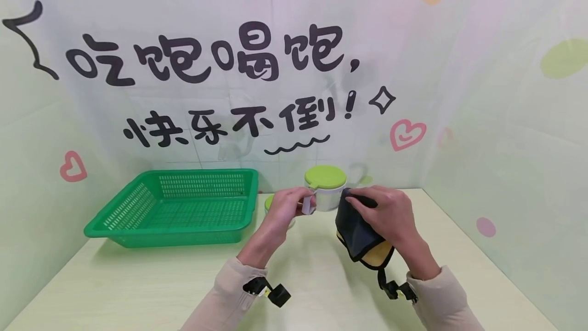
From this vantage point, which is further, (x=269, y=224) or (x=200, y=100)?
(x=200, y=100)

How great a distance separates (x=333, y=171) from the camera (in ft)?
1.478

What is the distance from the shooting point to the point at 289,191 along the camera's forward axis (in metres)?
0.411

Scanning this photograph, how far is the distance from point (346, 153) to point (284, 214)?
40.3 centimetres

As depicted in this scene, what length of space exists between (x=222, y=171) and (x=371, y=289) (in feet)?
1.720

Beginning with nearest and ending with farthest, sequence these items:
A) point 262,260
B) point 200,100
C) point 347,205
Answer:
point 262,260, point 347,205, point 200,100

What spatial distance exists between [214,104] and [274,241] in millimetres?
416

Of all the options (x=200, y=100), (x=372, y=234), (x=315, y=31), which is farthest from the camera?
(x=200, y=100)

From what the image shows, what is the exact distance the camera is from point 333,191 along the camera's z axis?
45.1cm

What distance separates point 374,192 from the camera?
1.236ft

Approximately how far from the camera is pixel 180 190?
2.267ft

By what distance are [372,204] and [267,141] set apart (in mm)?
368

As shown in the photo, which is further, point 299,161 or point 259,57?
point 299,161

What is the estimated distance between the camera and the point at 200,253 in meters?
0.535

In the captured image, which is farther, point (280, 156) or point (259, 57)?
point (280, 156)

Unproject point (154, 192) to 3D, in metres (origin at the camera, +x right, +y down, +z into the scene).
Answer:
(-0.453, 0.097, 0.675)

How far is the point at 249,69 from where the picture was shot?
0.526 meters

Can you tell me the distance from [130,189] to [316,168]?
518mm

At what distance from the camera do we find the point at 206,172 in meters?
0.682

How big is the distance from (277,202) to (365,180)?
1.481 ft

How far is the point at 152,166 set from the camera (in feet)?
2.134

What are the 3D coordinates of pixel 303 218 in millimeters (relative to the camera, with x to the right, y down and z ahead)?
(3, 182, 658)

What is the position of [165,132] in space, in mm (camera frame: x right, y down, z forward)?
(-372, -94, 598)
